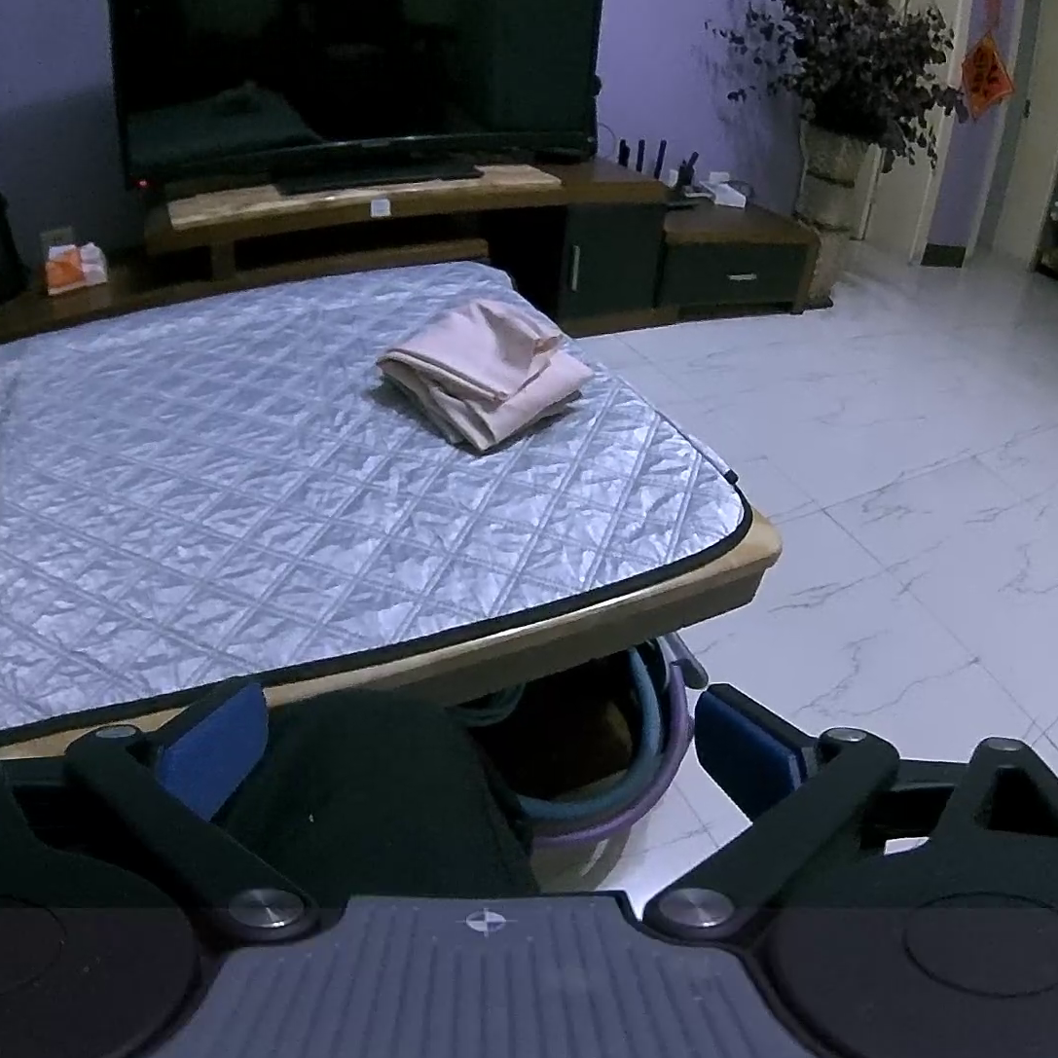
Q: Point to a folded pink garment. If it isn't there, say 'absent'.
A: x=488, y=375
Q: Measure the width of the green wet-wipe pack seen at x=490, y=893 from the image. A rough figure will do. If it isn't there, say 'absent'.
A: absent
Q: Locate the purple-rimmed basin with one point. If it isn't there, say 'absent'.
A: x=643, y=759
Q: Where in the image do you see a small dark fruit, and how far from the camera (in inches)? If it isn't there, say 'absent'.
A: absent
